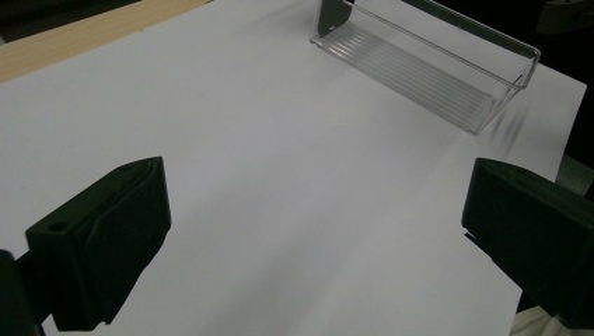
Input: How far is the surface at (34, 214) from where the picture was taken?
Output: Approx. 23.2 centimeters.
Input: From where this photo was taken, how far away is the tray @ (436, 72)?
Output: Approx. 42.2 centimeters.
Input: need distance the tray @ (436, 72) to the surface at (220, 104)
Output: Approx. 29.9 centimeters.
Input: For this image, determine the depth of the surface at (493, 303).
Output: Approx. 24.4 centimeters.
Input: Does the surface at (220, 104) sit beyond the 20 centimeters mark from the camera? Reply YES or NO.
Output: YES.
